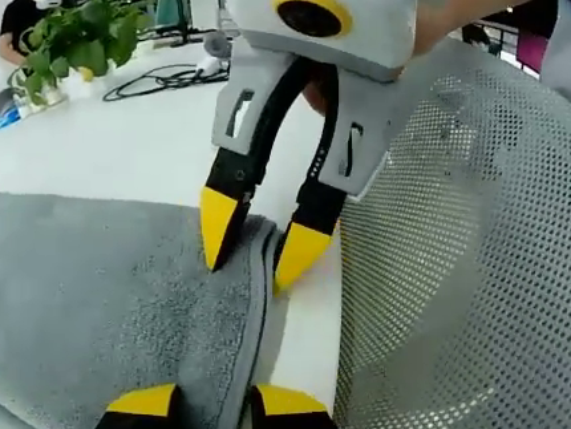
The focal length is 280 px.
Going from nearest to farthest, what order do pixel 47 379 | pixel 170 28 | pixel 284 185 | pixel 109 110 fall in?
pixel 47 379
pixel 284 185
pixel 109 110
pixel 170 28

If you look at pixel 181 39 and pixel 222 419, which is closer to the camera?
pixel 222 419

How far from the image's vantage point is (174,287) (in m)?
0.141

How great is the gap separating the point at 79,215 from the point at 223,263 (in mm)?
133

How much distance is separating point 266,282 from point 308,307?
1.12 inches

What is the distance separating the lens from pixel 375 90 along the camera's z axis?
12.5 cm

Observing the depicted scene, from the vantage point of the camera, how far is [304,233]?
0.144 meters

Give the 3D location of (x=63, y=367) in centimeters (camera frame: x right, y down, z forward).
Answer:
(-10.9, 7.4, 9.1)

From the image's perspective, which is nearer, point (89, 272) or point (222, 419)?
point (222, 419)

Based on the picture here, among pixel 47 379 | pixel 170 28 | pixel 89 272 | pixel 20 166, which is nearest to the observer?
pixel 47 379

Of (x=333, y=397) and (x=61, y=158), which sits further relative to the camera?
(x=61, y=158)

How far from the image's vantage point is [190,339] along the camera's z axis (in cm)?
11.8

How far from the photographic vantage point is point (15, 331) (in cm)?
9.8

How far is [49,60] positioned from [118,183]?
0.526 meters

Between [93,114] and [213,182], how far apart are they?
44.6 cm

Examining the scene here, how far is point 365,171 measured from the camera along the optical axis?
0.135 m

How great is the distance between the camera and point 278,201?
0.735ft

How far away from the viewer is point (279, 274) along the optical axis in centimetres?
15.0

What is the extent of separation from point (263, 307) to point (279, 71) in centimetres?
12.2

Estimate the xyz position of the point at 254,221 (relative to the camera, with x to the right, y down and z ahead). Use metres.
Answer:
(-0.020, 0.004, 0.183)

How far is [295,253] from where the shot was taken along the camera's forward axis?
0.146 meters

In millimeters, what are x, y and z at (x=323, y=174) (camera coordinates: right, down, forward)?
(19, -20, 139)
